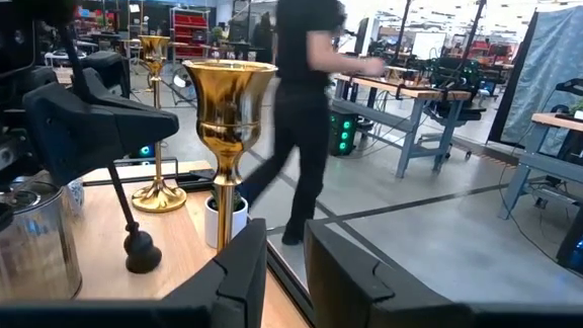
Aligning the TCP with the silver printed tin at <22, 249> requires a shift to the left.
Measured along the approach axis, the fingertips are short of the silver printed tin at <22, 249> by 8 centimetres.
